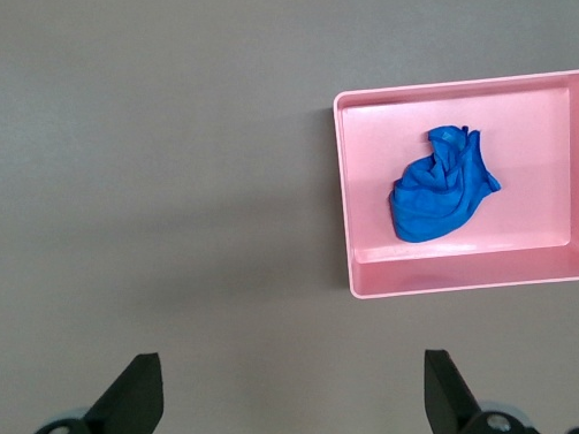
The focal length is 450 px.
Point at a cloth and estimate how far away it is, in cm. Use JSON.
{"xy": [440, 188], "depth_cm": 58.0}
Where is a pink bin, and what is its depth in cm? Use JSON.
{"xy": [481, 85], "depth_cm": 52.8}
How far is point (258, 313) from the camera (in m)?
0.642
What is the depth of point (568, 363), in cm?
64.3
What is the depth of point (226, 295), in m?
0.638
